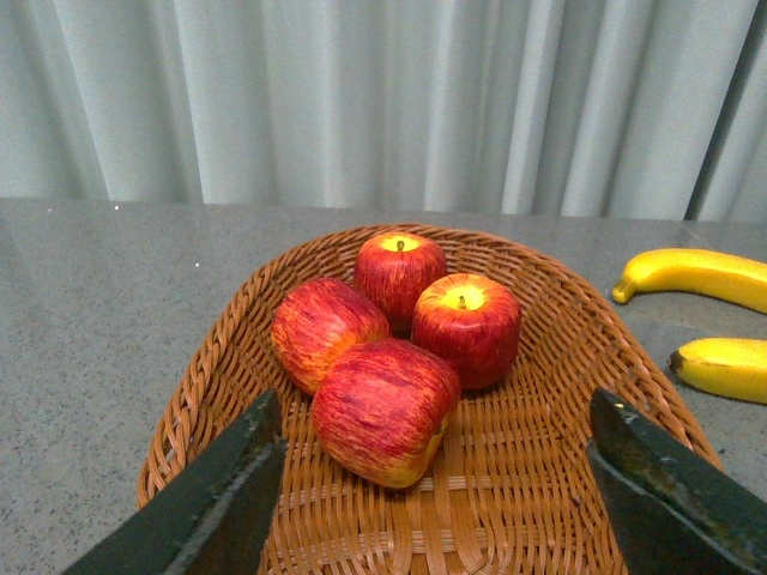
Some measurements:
> In image coordinates, is the banana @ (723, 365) located right or left of the wicker basket @ (507, 502)?
1: left
2: right
2
> In this wrist-camera shot, is the apple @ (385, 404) to the right or the left of the banana?
1: right
2: left
2
> I'm curious, is the apple wider than 10 centimeters?
1: No
2: Yes
1
> Is the wicker basket @ (507, 502) down or up from the apple as it appears in the image?
1: up
2: down
2
> To reach the wicker basket @ (507, 502) in this image, which way should the banana go vertically?
1: down
2: up
1
